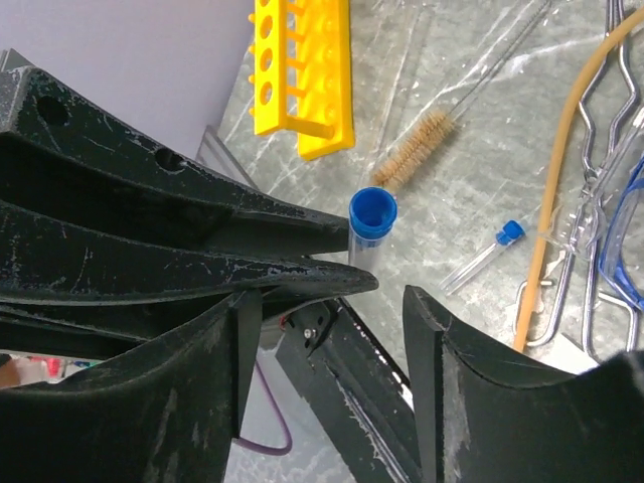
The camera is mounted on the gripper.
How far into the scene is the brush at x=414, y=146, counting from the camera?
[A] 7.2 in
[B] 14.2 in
B

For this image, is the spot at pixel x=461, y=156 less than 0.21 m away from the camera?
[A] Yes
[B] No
B

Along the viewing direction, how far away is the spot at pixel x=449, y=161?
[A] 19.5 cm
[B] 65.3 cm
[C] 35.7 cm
C

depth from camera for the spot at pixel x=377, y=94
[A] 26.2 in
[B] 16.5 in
B

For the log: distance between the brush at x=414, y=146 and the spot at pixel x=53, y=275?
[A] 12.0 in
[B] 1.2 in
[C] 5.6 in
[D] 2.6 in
A

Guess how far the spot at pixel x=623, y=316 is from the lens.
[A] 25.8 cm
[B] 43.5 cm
A

